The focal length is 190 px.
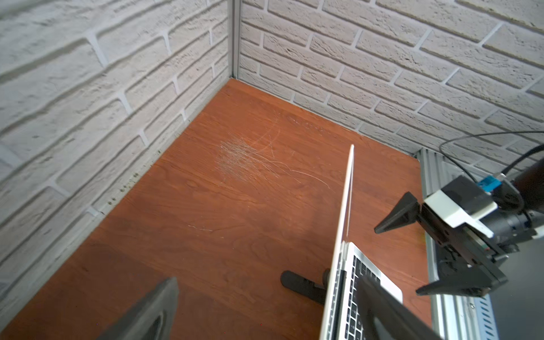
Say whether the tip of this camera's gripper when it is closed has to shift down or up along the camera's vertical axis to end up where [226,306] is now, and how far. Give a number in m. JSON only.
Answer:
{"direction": "down", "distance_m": 0.178}

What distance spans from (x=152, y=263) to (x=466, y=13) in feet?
2.679

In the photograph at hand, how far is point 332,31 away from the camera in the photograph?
0.521 metres

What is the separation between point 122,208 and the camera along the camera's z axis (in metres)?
0.411

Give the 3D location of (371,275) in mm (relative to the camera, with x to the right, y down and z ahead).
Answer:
(188, 170, 346)

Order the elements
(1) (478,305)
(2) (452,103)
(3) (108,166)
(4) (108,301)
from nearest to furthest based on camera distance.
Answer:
1. (4) (108,301)
2. (3) (108,166)
3. (1) (478,305)
4. (2) (452,103)

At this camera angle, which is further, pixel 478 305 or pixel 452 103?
pixel 452 103

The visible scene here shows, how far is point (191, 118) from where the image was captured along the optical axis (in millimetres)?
566

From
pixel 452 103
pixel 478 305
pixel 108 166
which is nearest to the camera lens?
pixel 108 166

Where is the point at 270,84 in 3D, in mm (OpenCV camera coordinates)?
(10, -313, 701)

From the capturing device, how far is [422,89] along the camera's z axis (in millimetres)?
540

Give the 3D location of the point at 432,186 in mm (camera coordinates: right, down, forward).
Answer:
(505, 33, 583)

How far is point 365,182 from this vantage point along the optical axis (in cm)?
54.9

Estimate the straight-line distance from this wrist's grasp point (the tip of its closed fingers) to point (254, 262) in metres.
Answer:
0.326

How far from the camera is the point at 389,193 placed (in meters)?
0.545

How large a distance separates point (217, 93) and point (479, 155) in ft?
2.878

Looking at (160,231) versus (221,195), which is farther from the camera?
(221,195)

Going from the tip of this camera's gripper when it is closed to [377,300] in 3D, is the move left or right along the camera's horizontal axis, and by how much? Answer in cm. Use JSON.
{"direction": "right", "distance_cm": 4.3}

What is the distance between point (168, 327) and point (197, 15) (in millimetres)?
565

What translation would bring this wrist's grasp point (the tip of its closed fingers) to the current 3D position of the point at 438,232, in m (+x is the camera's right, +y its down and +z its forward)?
(0.256, 0.029, 0.190)

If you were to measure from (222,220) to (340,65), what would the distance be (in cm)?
53.6

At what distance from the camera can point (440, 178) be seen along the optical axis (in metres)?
0.606

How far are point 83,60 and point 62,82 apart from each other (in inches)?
1.65

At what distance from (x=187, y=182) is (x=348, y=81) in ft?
1.807

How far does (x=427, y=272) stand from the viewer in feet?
1.471

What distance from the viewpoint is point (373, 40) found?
50.3 cm

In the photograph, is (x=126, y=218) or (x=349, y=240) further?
(x=349, y=240)
